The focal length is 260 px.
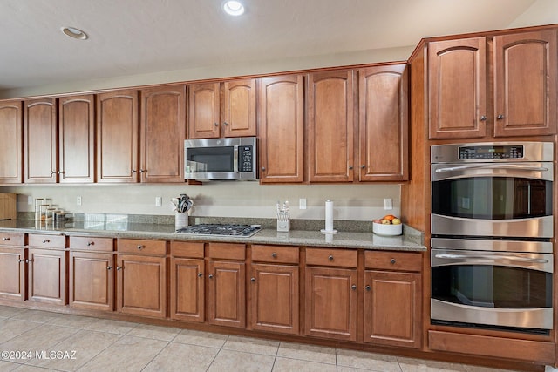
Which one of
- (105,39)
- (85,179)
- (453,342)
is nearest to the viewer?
(453,342)

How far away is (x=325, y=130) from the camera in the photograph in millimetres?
2322

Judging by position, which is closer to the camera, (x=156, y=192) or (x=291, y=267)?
(x=291, y=267)

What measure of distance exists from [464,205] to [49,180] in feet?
13.4

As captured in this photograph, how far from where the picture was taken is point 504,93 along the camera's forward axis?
180 centimetres

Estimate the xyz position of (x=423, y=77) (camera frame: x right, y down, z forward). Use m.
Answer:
(1.07, -0.80, 1.91)

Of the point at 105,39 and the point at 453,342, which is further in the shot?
the point at 105,39

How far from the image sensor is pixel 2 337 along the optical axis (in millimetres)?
2287

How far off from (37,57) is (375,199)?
376cm

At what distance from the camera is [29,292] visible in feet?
8.80

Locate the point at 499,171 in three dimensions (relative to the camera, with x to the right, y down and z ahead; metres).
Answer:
(1.51, -0.10, 1.77)

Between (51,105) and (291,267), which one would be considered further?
(51,105)

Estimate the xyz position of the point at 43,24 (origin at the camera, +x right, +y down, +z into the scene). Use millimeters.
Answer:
(-1954, -1337, 2139)

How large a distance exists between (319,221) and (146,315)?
1860 mm

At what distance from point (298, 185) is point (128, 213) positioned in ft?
6.98

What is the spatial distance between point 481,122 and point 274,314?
2148mm

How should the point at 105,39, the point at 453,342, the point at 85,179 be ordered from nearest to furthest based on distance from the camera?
the point at 453,342 → the point at 105,39 → the point at 85,179

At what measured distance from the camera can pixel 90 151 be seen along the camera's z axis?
2.83m

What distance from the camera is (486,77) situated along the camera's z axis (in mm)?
1822

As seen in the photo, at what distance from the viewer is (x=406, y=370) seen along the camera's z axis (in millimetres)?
1861

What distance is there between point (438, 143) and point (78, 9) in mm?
2881

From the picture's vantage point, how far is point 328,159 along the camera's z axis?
2.32 metres

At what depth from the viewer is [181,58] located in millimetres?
2734
